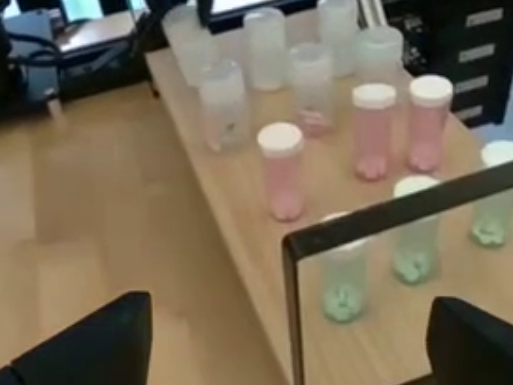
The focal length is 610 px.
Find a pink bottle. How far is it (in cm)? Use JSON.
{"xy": [372, 93], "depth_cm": 38.2}
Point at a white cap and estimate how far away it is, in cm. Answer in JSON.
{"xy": [430, 89], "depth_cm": 38.2}
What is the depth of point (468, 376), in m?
0.091
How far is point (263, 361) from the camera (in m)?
0.380
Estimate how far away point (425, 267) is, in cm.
35.2
